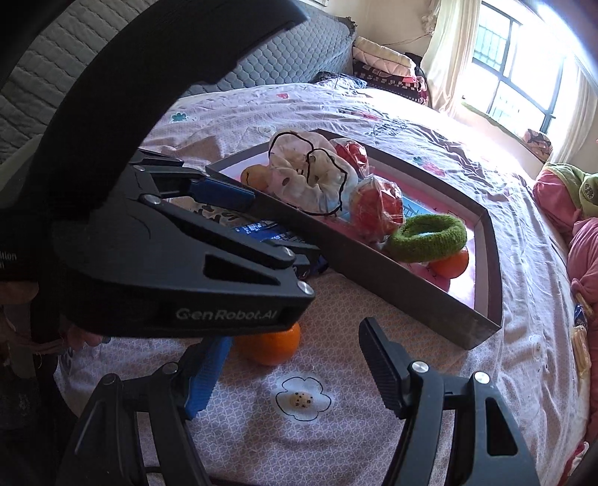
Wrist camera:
What's the distance to the loose orange at (271, 346) from the camera position? I need it in millimetres.
118 millimetres
Give the depth of the spot at (226, 360) relative to the camera. I need it in millimetres.
127 millimetres
Ranking the spot at (349, 261) and the spot at (446, 113) by distance from the camera, which comes out farther?
the spot at (446, 113)
Check whether the distance from the camera to the spot at (323, 131) is below 800 millimetres. (yes/no)
yes
Tell me how far into the scene the spot at (406, 445) sits, measured from the camera. I need it in millimetres.
41 millimetres
